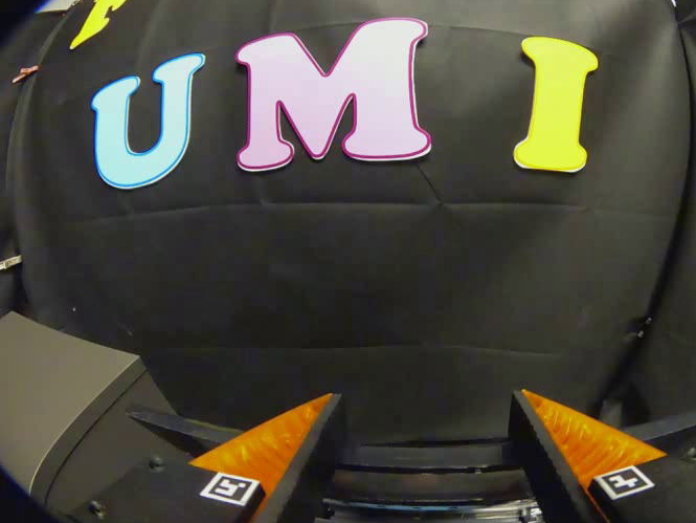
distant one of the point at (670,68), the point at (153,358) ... point at (153,358)
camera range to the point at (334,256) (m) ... 0.66
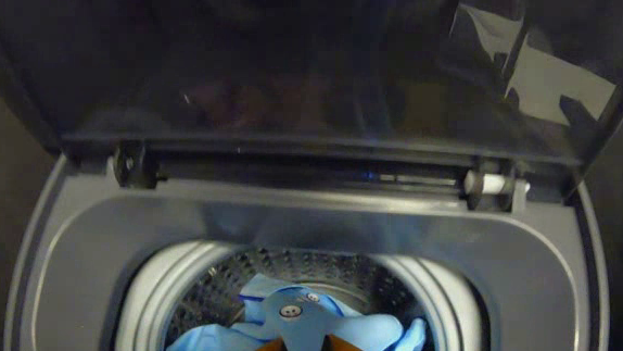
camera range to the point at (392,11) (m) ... 0.14
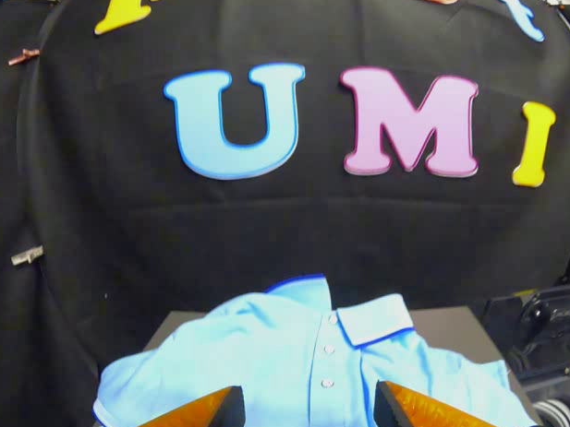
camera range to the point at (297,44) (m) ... 0.63
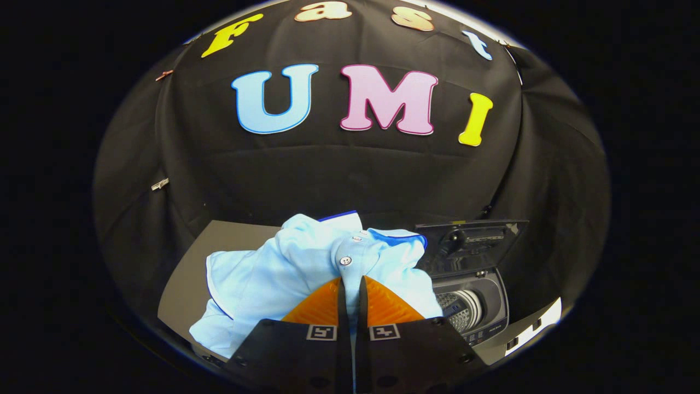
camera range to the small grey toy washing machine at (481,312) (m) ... 0.37
